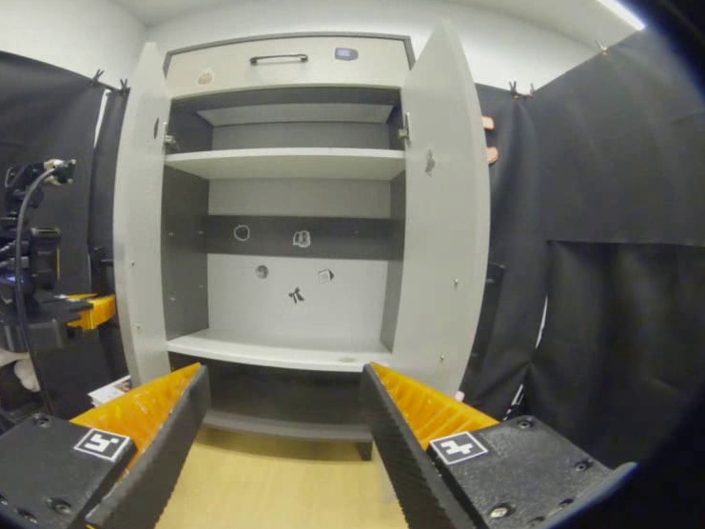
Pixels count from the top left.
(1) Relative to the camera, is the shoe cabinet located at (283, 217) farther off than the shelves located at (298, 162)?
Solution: Yes.
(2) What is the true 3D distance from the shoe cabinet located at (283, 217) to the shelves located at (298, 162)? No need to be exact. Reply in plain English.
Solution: Just about 26 cm.
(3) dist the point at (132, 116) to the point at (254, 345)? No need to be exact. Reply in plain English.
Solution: Roughly 54 cm in a straight line.
